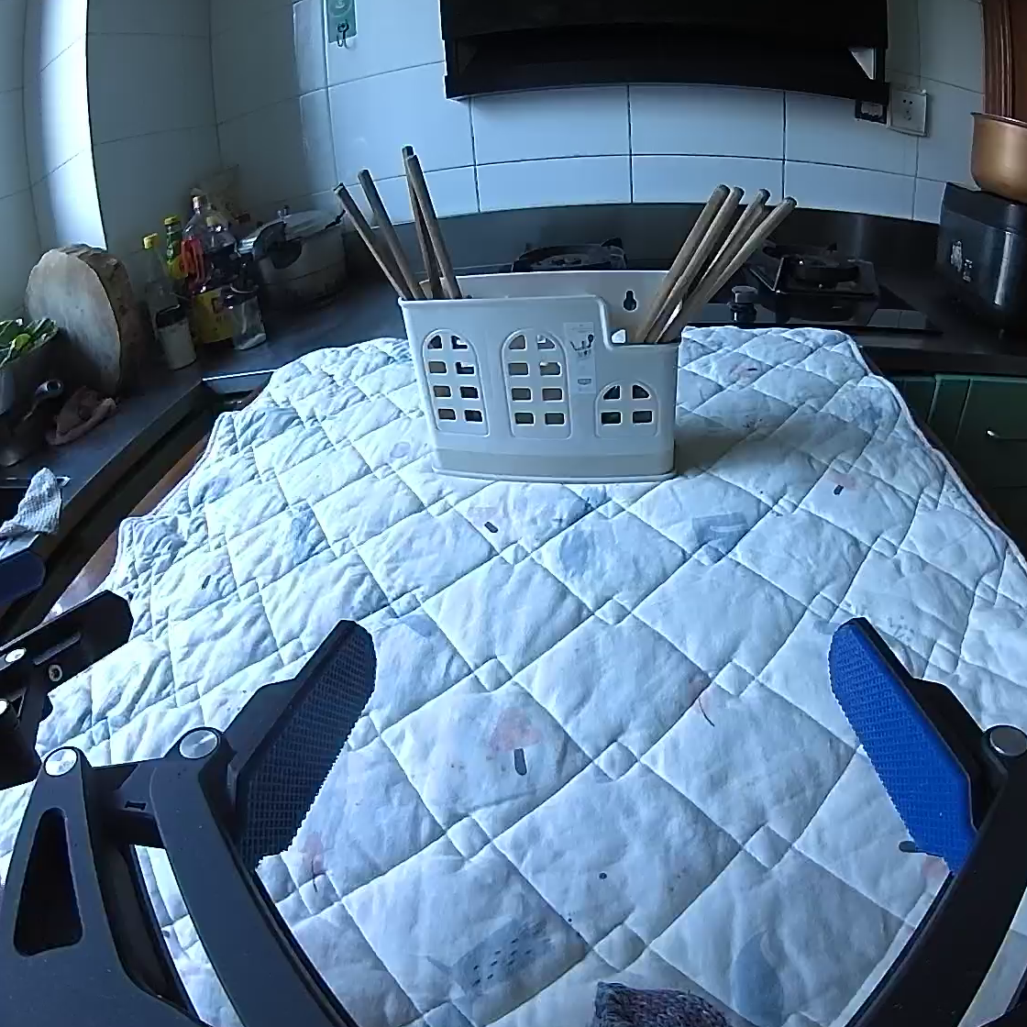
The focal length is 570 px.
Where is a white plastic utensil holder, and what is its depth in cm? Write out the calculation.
Pixel: (531, 383)
Edges: (417, 379), (676, 374)
Size in the image = √((676 - 417)² + (379 - 374)²) = 259 px
Physical size ≈ 18.6 cm
Distance from the camera = focal length · physical size / size in the image = 570 · 18.6 / 259 = 40.9 cm
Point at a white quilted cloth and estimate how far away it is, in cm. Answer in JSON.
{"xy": [601, 764], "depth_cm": 23.2}
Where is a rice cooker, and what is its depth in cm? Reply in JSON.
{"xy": [296, 255], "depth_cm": 92.6}
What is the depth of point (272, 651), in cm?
28.7
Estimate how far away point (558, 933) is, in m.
0.163
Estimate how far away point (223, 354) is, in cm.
82.7
